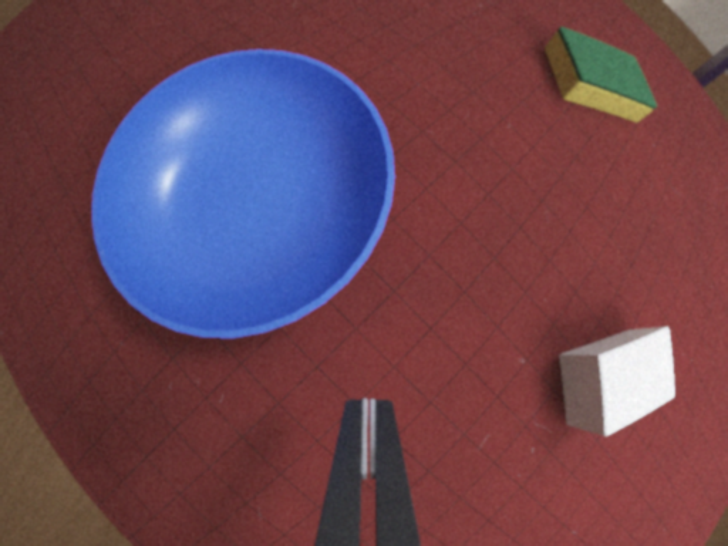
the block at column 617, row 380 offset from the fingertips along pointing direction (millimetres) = 31
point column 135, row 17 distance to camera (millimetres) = 224
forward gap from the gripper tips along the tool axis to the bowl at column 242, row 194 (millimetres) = 110
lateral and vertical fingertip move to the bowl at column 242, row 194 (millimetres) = 75 left; 46 up
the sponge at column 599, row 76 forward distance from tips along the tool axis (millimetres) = 183
